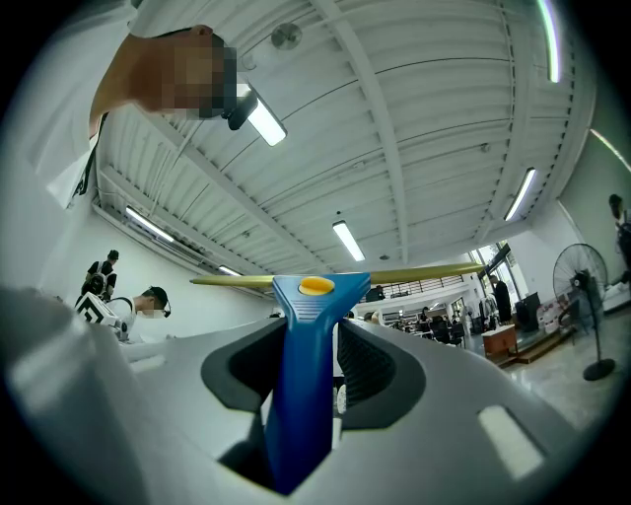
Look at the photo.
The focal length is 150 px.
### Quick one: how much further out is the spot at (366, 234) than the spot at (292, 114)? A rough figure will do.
5 ft

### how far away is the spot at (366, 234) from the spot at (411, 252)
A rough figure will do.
5 ft

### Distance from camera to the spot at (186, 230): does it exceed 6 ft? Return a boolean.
True

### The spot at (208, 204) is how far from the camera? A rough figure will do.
7 ft

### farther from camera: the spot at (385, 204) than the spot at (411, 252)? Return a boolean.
False

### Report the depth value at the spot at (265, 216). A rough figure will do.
7 ft

